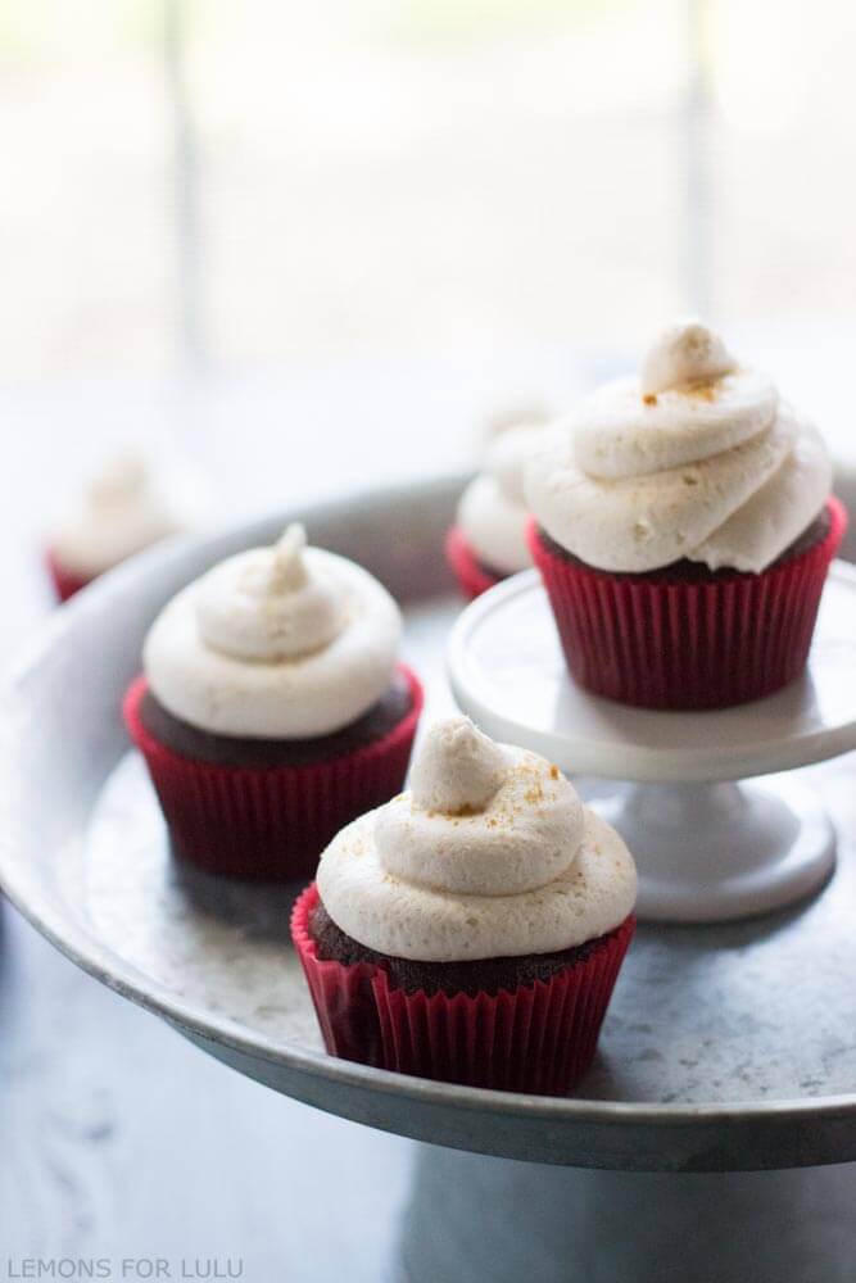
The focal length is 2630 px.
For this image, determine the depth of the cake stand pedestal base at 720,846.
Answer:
about 24.6 inches
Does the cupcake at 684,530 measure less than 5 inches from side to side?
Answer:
yes
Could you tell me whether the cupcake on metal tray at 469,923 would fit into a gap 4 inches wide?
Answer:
yes
